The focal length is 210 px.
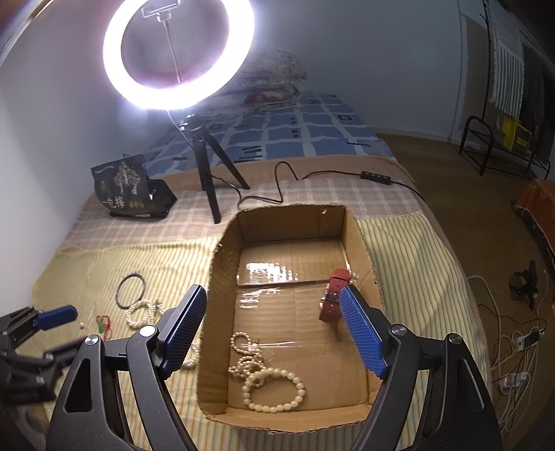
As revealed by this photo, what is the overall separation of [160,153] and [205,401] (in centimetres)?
88.2

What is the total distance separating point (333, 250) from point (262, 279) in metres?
0.11

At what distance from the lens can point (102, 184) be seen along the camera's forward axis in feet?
1.32

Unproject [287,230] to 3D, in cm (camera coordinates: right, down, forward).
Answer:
(2.1, -0.1, 31.7)

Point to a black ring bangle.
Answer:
(129, 289)

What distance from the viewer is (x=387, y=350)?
6.3cm

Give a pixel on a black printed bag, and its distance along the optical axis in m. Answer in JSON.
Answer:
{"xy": [129, 187], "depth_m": 0.384}

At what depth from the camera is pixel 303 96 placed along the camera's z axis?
116.8 cm

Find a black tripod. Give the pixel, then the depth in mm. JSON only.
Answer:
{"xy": [207, 173], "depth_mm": 364}

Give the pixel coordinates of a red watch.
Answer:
(334, 295)

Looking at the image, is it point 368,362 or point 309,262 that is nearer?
point 368,362

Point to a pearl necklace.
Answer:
(140, 312)

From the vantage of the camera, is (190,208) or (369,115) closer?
(190,208)

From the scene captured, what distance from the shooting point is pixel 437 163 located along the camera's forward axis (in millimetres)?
1094

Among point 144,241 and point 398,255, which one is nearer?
point 398,255

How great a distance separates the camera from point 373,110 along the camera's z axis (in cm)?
132.7

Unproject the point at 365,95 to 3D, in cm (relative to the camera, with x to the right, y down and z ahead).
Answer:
(68.6, -100.4, 125.1)

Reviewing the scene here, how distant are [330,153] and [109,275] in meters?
0.61

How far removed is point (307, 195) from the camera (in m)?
0.41

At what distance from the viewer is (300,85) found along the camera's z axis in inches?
34.55

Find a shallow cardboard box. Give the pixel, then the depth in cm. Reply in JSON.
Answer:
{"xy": [222, 284], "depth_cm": 24.8}

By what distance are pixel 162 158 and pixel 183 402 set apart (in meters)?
0.79

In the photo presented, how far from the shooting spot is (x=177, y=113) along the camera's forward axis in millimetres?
305
